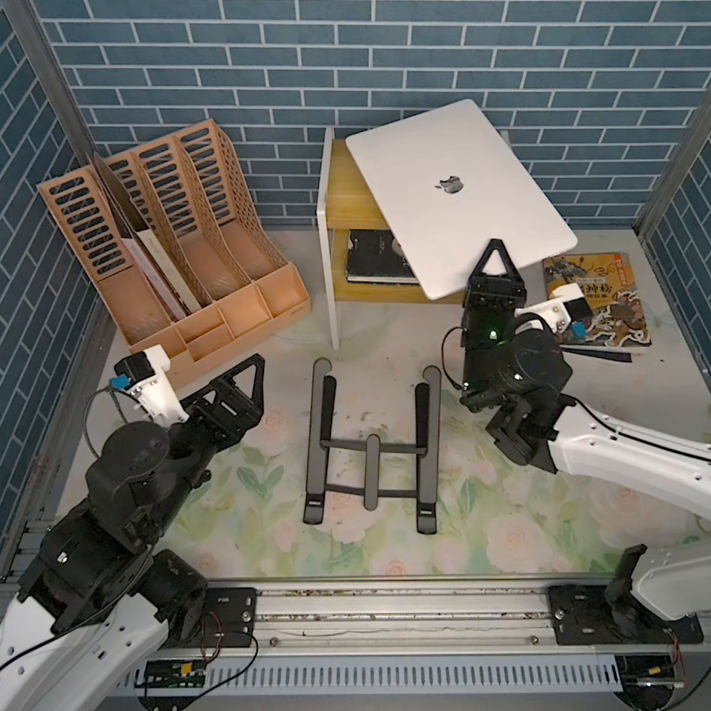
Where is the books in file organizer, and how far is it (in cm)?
(176, 302), 93.8 cm
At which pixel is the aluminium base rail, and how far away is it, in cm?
(457, 627), 74.6 cm
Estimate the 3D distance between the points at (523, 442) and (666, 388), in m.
0.553
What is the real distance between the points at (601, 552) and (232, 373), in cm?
62.4
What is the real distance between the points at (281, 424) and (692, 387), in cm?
73.9
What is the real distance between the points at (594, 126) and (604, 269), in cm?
29.0
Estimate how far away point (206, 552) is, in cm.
81.0
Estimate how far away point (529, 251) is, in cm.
68.9
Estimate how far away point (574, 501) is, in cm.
86.3
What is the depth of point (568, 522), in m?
0.838
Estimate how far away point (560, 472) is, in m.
0.576
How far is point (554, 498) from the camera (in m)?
0.861
